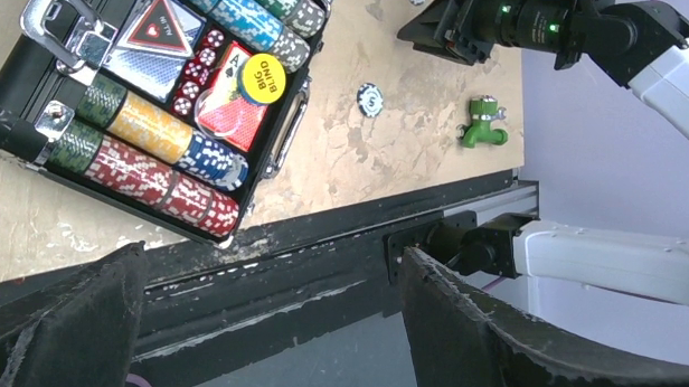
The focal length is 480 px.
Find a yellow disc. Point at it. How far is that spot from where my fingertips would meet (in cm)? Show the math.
Where the fingertips would meet: pixel (273, 254), depth ≈ 14.8 cm
Yellow disc: pixel (263, 73), depth ≈ 48.6 cm
Ahead = object depth − fingertip depth = 48.6 − 14.8 = 33.8 cm
Right of the fingertips ≈ -2.8 cm
Down from the fingertips ≈ -12.7 cm
Straight-line distance = √(ahead² + right² + down²) = √(33.8² + (-2.8)² + (-12.7)²) = 36.2 cm
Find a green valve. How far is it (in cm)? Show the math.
Location: (488, 112)
Edge pixels: (480, 97), (484, 142)
Apparent span = √((484 − 480)² + (142 − 97)²) = 45 px
True span ≈ 7.1 cm
Distance from the camera = focal length × true span / apparent span = 480 × 7.1 / 45 = 75.7 cm
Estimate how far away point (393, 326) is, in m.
0.663
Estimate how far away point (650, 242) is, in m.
0.507
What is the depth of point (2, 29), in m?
0.384
